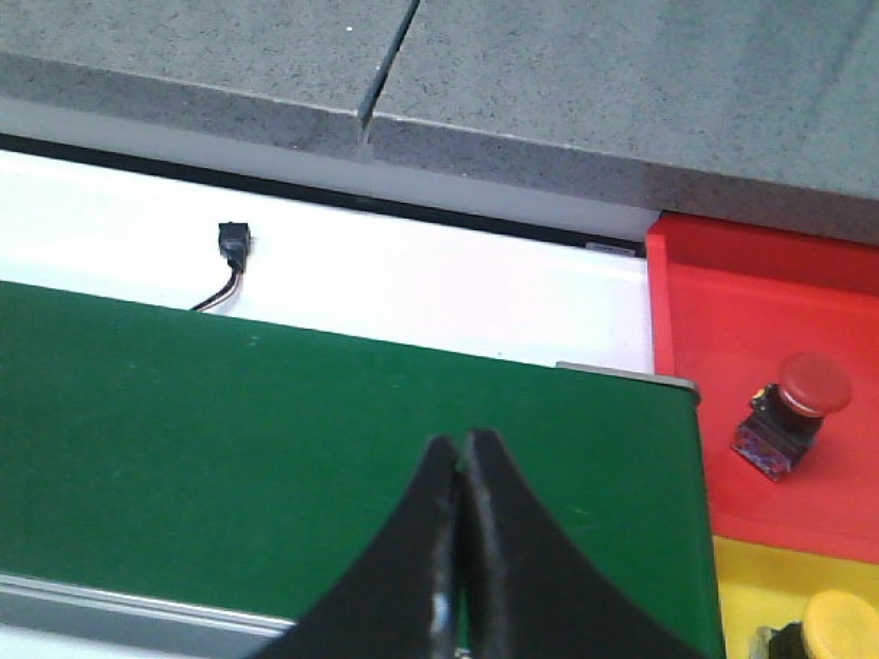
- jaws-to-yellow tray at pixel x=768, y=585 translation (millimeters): 159 right, then 207 down, then 206 forward
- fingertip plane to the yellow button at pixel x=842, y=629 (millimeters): 134
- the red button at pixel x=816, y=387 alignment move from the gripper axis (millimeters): 185 right, then 109 down
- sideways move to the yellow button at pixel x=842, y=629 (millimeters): 155 right
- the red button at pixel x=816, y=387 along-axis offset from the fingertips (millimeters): 244
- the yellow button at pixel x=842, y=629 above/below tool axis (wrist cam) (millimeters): 164 down
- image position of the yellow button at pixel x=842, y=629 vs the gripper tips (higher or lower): lower
